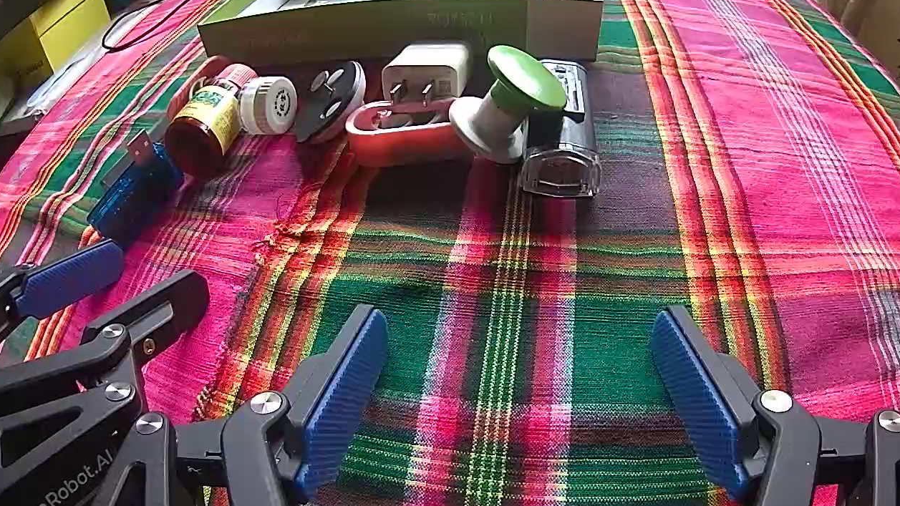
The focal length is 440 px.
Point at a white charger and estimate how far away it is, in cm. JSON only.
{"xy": [425, 74], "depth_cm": 17.3}
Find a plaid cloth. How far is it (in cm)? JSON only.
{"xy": [520, 494], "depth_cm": 9.1}
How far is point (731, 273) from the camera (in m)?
0.134
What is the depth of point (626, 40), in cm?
24.2
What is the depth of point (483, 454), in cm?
9.9
